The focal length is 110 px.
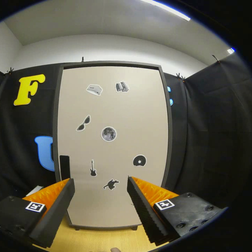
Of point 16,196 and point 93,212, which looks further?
point 16,196

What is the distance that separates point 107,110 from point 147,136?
0.154 m

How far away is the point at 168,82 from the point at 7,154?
1.646 metres

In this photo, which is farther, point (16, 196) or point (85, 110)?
point (16, 196)

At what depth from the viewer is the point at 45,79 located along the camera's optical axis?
72.2 centimetres

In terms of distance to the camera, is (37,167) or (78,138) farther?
(37,167)

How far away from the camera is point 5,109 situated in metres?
0.556

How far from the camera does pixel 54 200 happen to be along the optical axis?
0.075 metres

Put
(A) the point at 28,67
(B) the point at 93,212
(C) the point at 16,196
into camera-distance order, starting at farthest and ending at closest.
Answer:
(A) the point at 28,67
(C) the point at 16,196
(B) the point at 93,212

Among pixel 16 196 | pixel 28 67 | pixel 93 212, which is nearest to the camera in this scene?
pixel 93 212

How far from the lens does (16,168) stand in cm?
55.5

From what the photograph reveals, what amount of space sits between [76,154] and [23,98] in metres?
0.851

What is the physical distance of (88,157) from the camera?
0.320 meters

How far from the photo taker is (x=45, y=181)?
646mm

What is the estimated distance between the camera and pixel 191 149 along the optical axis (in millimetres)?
917

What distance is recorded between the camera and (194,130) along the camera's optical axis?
0.925 meters

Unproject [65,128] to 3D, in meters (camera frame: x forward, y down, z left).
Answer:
(0.316, 0.007, 0.184)

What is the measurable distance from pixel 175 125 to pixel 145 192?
93.9 cm

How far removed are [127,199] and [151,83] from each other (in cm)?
46.8

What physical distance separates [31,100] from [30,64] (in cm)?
51.8

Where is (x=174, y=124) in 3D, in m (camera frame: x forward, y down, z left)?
(0.949, -0.012, -0.434)

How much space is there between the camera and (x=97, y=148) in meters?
0.328

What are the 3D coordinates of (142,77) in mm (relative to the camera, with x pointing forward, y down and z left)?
(369, -191, -64)
